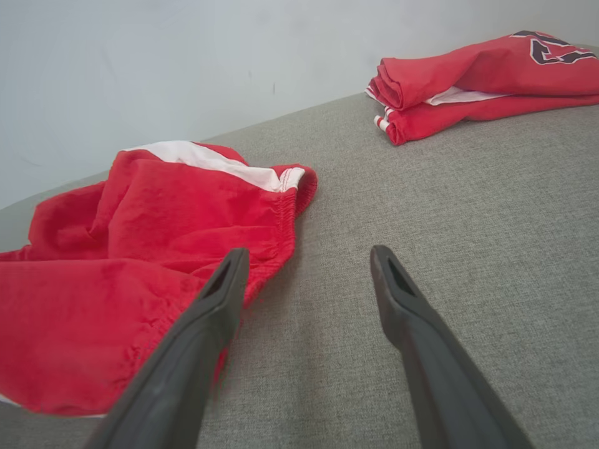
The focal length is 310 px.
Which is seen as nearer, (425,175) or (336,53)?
(425,175)

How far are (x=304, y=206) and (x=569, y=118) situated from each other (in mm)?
216

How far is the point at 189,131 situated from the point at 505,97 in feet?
1.691

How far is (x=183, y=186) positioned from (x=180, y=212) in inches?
0.83

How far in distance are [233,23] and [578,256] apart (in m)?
0.523

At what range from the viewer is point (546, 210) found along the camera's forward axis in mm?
169

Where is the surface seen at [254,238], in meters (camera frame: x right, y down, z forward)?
(-0.029, 0.009, 0.205)

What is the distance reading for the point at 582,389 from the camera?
111mm

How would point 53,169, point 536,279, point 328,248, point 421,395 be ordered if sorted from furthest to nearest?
point 53,169, point 328,248, point 536,279, point 421,395

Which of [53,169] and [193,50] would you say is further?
[53,169]

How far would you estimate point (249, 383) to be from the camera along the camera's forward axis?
0.155 metres

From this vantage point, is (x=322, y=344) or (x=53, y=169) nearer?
(x=322, y=344)

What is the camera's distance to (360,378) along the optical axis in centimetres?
14.1

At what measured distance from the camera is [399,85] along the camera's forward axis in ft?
0.824

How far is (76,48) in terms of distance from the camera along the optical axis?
50.3 centimetres

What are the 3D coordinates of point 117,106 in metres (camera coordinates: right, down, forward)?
(-0.326, -0.212, 0.561)

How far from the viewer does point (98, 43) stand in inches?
19.57

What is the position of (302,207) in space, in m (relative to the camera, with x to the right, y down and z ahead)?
(0.002, -0.012, 0.231)

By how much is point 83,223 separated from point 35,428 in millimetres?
140

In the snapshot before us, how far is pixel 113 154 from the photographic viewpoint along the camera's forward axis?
62.3cm

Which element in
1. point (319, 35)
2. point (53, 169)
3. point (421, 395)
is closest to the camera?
point (421, 395)

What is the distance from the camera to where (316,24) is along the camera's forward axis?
1.534 feet

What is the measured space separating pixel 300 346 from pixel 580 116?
26.6 centimetres
